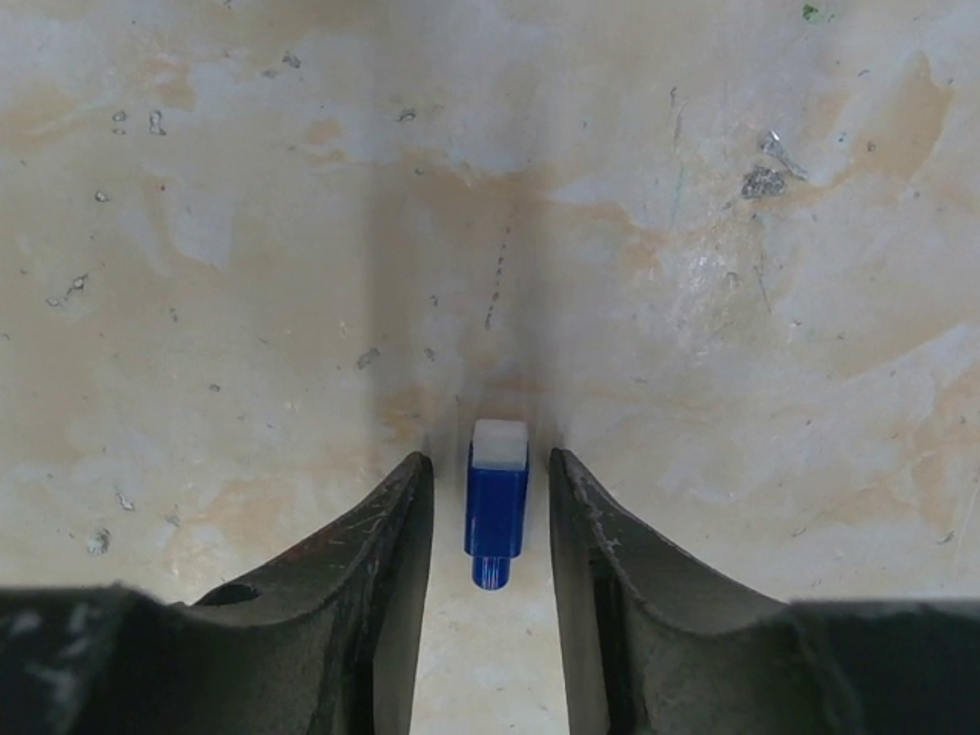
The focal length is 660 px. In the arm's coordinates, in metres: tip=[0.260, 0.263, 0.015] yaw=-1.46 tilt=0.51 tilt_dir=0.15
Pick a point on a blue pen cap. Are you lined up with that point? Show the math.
Blue pen cap: at (496, 450)
Spot straight below the gripper: (491, 463)
Offset right in the picture ≈ 0.002 m
Offset up in the picture ≈ 0.006 m
Picture right, in the arm's axes = (cos(yaw), sin(yaw)) = (cos(-1.46), sin(-1.46)) = (0.111, -0.994)
Picture up, in the arm's axes = (-sin(yaw), cos(yaw)) = (0.994, 0.111)
Move = offset right × picture right + offset up × picture up = 0.002 × (0.111, -0.994) + 0.006 × (0.994, 0.111) = (0.006, -0.001) m
Goal = tip + move = (0.260, 0.263) + (0.006, -0.001) = (0.266, 0.262) m
Length of the move = √(0.006² + (-0.001)²) = 0.006 m
Lined up (within 0.02 m)? 0.006 < 0.02, so yes
